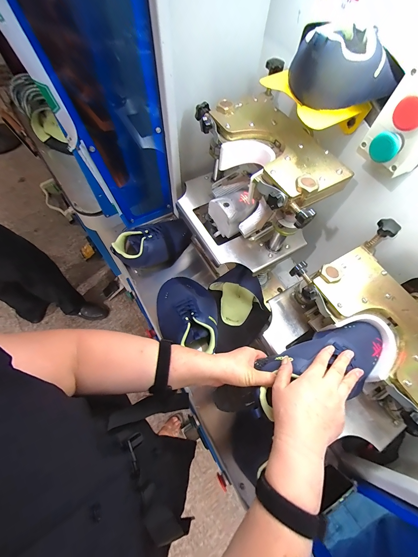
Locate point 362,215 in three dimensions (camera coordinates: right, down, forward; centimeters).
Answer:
(32.0, -13.1, 48.8)

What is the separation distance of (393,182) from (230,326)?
1.480 ft

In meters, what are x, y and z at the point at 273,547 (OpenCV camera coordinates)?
(0.063, 0.264, 0.229)

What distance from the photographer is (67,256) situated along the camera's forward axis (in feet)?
5.295

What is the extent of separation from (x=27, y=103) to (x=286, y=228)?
1.069 meters

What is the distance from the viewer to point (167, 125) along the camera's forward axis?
0.508 meters

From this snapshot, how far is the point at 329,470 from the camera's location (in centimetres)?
49.1

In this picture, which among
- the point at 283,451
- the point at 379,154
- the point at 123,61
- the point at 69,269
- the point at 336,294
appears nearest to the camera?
the point at 283,451

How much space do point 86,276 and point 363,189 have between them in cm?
159.0

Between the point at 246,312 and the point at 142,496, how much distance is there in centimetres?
41.7

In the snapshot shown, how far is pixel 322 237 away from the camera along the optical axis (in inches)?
23.75

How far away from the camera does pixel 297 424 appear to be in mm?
285

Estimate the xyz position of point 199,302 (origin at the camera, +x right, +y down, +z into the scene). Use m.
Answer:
(-0.025, 0.062, 0.604)

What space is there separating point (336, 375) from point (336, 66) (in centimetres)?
42.9

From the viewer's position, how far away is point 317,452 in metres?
0.275

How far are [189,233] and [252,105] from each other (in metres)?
0.363

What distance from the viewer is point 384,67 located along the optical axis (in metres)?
0.320

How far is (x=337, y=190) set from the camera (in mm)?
426

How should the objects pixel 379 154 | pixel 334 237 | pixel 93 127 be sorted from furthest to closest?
pixel 93 127 → pixel 334 237 → pixel 379 154

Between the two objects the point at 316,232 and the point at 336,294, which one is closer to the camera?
the point at 336,294

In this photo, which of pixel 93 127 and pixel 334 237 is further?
pixel 93 127

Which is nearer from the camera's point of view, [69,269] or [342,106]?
[342,106]

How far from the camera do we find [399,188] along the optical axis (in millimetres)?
403
